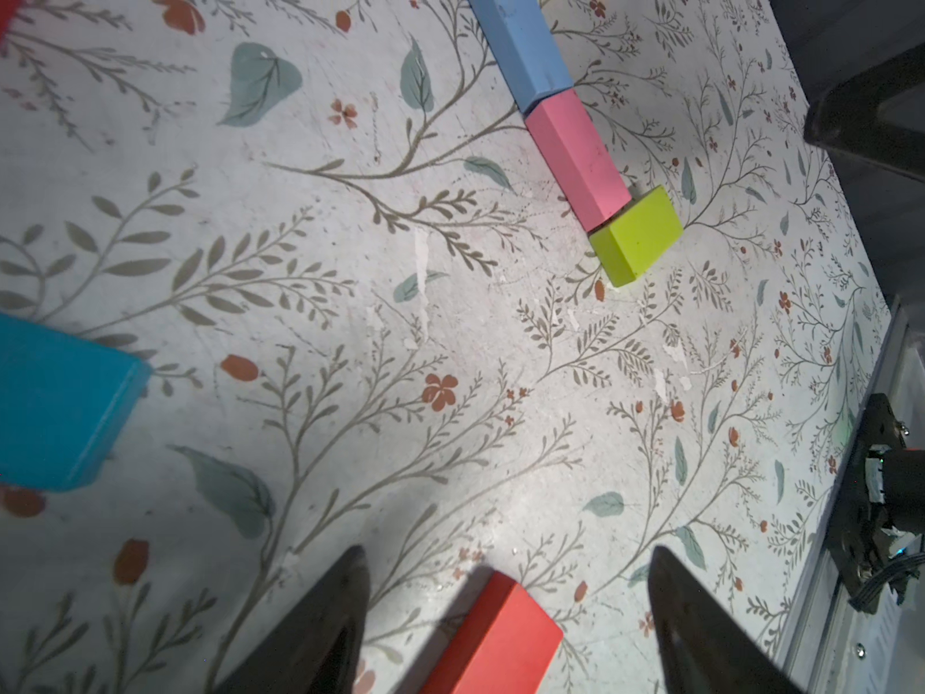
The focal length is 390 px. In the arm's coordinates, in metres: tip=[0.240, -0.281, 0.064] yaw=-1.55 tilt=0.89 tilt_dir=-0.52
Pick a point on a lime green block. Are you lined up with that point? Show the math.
Lime green block: at (636, 237)
Spot straight below the gripper: (431, 535)
Offset right in the picture ~ 0.099 m
Offset up in the picture ~ 0.128 m
Picture right, in the arm's axes = (cos(yaw), sin(yaw)) = (cos(-1.55), sin(-1.55)) = (0.021, -1.000)
Picture up, in the arm's axes = (-sin(yaw), cos(yaw)) = (1.000, 0.021)
Move = offset right * picture right + offset up * picture up = 0.099 * (0.021, -1.000) + 0.128 * (1.000, 0.021) = (0.130, -0.096) m
Goal = tip + move = (0.240, -0.281) + (0.130, -0.096) = (0.370, -0.377) m
Length of the move = sqrt(0.130**2 + (-0.096)**2) = 0.162 m
Lined up (within 0.02 m)? 0.162 >= 0.02, so no
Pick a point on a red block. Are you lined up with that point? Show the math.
Red block: at (498, 656)
Spot straight below the gripper: (431, 535)
Offset right in the picture ~ 0.019 m
Offset up in the picture ~ -0.033 m
Picture right, in the arm's axes = (cos(yaw), sin(yaw)) = (cos(-1.55), sin(-1.55)) = (0.021, -1.000)
Picture up, in the arm's axes = (-sin(yaw), cos(yaw)) = (1.000, 0.021)
Move = offset right * picture right + offset up * picture up = 0.019 * (0.021, -1.000) + (-0.033) * (1.000, 0.021) = (-0.033, -0.020) m
Goal = tip + move = (0.240, -0.281) + (-0.033, -0.020) = (0.207, -0.301) m
Length of the move = sqrt((-0.033)**2 + (-0.020)**2) = 0.039 m
Lined up (within 0.02 m)? 0.039 >= 0.02, so no
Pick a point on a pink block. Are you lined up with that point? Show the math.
Pink block: at (567, 138)
Spot straight below the gripper: (431, 535)
Offset right in the picture ~ 0.052 m
Offset up in the picture ~ 0.163 m
Picture right, in the arm's axes = (cos(yaw), sin(yaw)) = (cos(-1.55), sin(-1.55)) = (0.021, -1.000)
Picture up, in the arm's axes = (-sin(yaw), cos(yaw)) = (1.000, 0.021)
Move = offset right * picture right + offset up * picture up = 0.052 * (0.021, -1.000) + 0.163 * (1.000, 0.021) = (0.164, -0.049) m
Goal = tip + move = (0.240, -0.281) + (0.164, -0.049) = (0.404, -0.330) m
Length of the move = sqrt(0.164**2 + (-0.049)**2) = 0.171 m
Lined up (within 0.02 m)? 0.171 >= 0.02, so no
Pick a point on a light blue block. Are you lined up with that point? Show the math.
Light blue block: at (513, 25)
Spot straight below the gripper: (431, 535)
Offset right in the picture ~ 0.020 m
Offset up in the picture ~ 0.206 m
Picture right, in the arm's axes = (cos(yaw), sin(yaw)) = (cos(-1.55), sin(-1.55)) = (0.021, -1.000)
Picture up, in the arm's axes = (-sin(yaw), cos(yaw)) = (1.000, 0.021)
Move = offset right * picture right + offset up * picture up = 0.020 * (0.021, -1.000) + 0.206 * (1.000, 0.021) = (0.206, -0.016) m
Goal = tip + move = (0.240, -0.281) + (0.206, -0.016) = (0.446, -0.297) m
Length of the move = sqrt(0.206**2 + (-0.016)**2) = 0.207 m
Lined up (within 0.02 m)? 0.207 >= 0.02, so no
